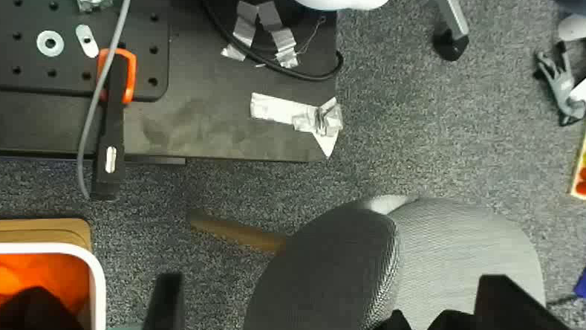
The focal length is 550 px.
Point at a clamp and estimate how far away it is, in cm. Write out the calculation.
Pixel: (122, 76)
Endpoints: (105, 199), (122, 49)
Span in the image = sqrt((122 - 105)**2 + (199 - 49)**2) = 151 px
True span ~ 11.5 cm
Depth = focal length * true span / span in the image = 550 * 11.5 / 151 = 41.9 cm
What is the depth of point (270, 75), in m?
0.47
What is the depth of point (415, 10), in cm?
138.4
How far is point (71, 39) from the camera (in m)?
0.42
